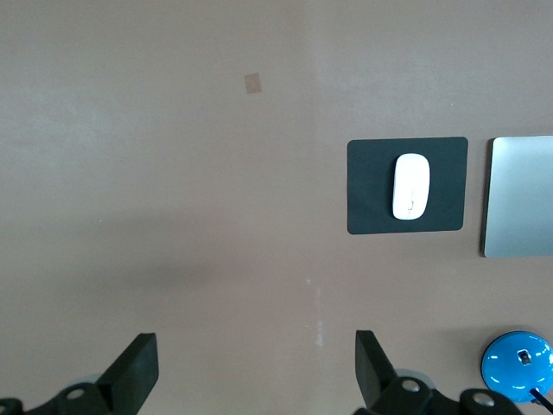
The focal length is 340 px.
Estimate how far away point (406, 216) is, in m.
0.57
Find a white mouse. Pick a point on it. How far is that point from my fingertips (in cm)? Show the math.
Where the fingertips would meet: at (258, 337), depth ≈ 16.4 cm
White mouse: at (411, 177), depth ≈ 55.8 cm
Forward = object depth - fingertip depth = 55.8 - 16.4 = 39.4 cm
Right of the fingertips ≈ 23.2 cm
Down from the fingertips ≈ -11.8 cm
Total distance = √(forward² + right² + down²) = √(39.4² + 23.2² + (-11.8)²) = 47.2 cm
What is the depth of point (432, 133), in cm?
56.1
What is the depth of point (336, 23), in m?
0.53
